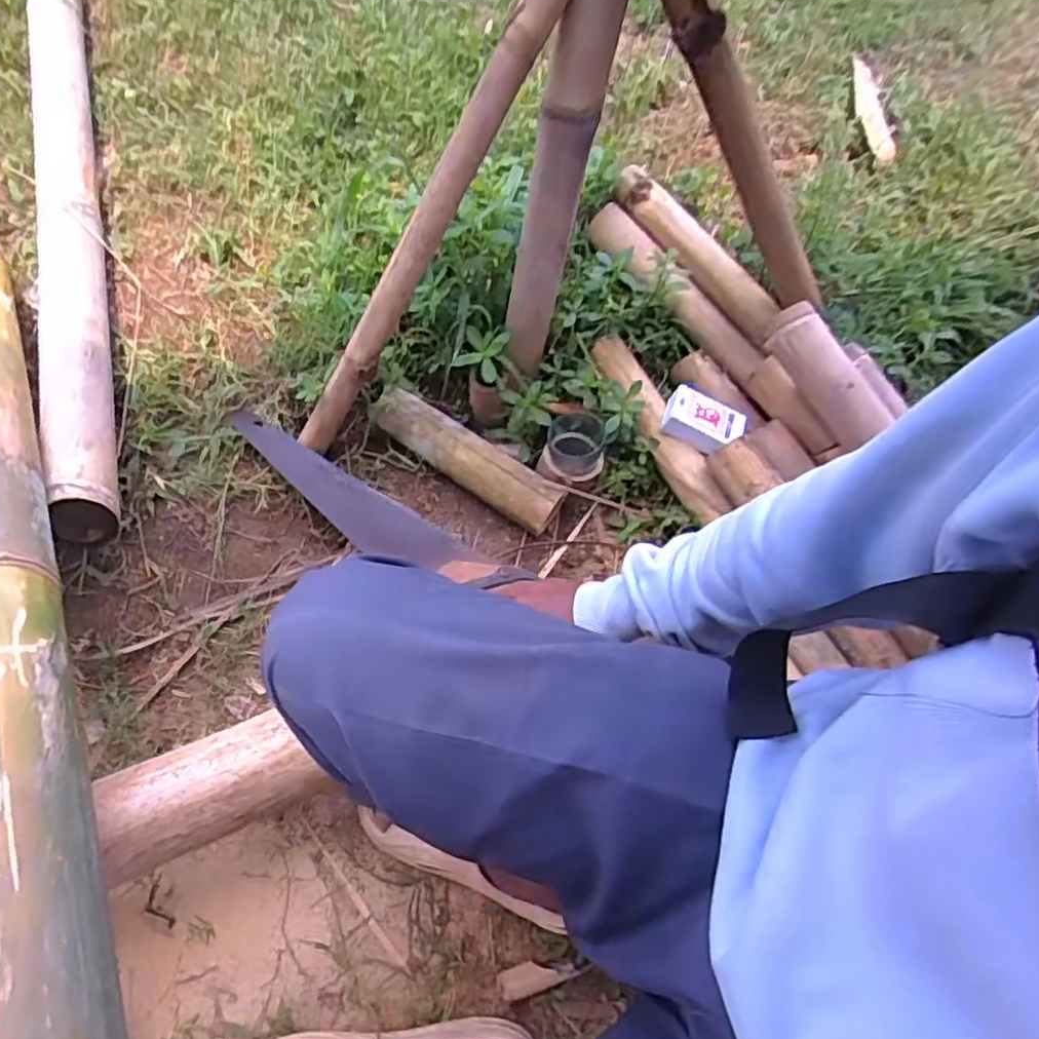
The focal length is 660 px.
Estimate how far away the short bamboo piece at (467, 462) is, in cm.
88.0
